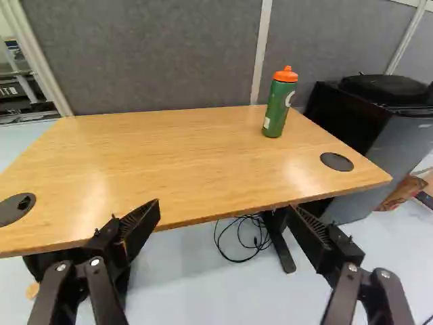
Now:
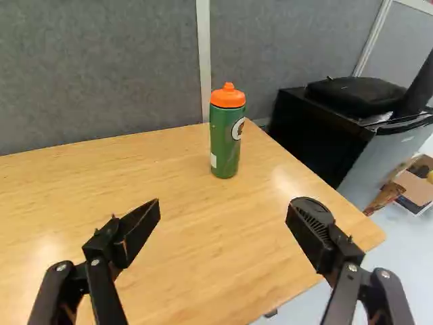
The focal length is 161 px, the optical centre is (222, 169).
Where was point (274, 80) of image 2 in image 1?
[312, 74]
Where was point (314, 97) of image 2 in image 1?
[346, 88]
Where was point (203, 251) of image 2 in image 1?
[263, 168]
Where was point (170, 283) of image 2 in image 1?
[247, 178]
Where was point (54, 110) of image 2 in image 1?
[153, 85]
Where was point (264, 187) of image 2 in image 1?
[301, 145]
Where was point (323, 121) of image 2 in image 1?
[352, 107]
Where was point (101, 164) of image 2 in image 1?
[185, 123]
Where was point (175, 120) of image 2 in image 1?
[229, 101]
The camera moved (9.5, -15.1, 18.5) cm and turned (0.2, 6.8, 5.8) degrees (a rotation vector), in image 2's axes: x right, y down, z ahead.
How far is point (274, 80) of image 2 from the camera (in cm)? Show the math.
Same point in image 1: (312, 74)
Lens distortion: small
Without the rotation = (312, 74) rotated by (-0.2, -6.8, -5.8) degrees = (279, 73)
Parallax in y = 73 - 80 = -7 px, too small to triangulate
Depth ≈ 72.2 cm
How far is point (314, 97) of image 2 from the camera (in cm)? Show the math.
Same point in image 1: (346, 88)
Lens distortion: small
Without the rotation = (346, 88) rotated by (-0.2, -6.8, -5.8) degrees = (310, 84)
Parallax in y = 84 - 97 = -13 px
Pixels from centre = 84 - 169 = -85 px
Depth = (focal length · move down - pixels from centre · move ahead) / parallax = (161 · (-15.1) - (-85) · 18.5) / (-13) = (-2431.1 - (-1572.5)) / (-13) = -858.6 / (-13) = 66.0 cm
